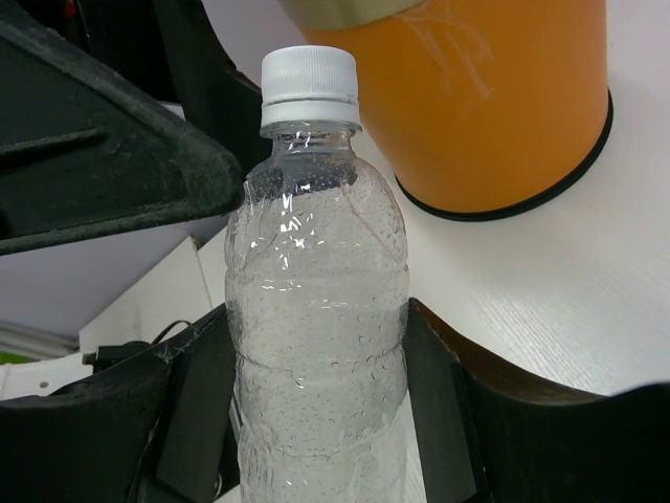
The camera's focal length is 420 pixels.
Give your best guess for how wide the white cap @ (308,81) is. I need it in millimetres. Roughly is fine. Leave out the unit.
29
